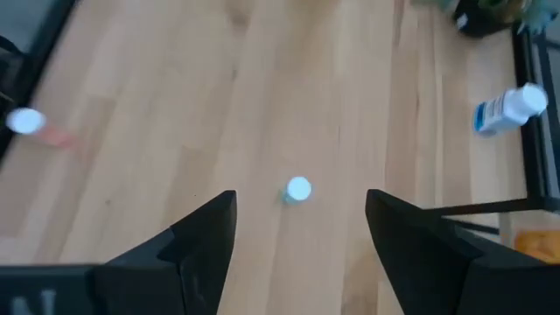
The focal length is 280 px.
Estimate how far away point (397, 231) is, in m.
0.087
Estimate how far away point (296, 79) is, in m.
0.420
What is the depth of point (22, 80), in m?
0.341
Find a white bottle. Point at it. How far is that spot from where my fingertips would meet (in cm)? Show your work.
Where the fingertips would meet: at (308, 204), depth: about 10.9 cm
White bottle: at (504, 113), depth: about 40.8 cm
Forward = object depth - fingertip depth = 40.8 - 10.9 = 29.9 cm
Right of the fingertips: about 31.6 cm
Down from the fingertips: about -8.1 cm
Distance = sqrt(forward^2 + right^2 + down^2) = sqrt(29.9^2 + 31.6^2 + (-8.1)^2) = 44.3 cm
